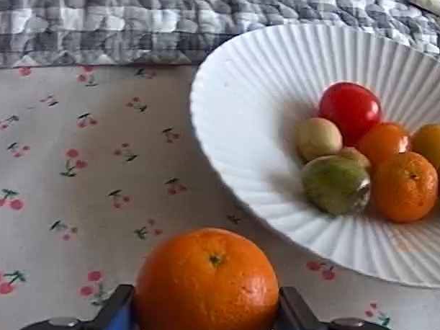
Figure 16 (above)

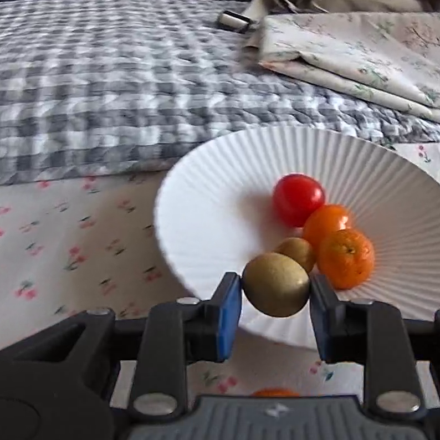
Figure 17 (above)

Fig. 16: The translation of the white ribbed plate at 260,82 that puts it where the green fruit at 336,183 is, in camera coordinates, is 3cm to the right, 6cm down and 7cm back.
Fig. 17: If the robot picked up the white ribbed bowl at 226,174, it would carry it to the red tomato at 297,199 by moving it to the right in the frame.
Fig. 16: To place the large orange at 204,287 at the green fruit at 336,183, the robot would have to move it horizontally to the right in the image.
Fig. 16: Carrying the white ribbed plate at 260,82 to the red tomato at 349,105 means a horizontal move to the right in the frame.
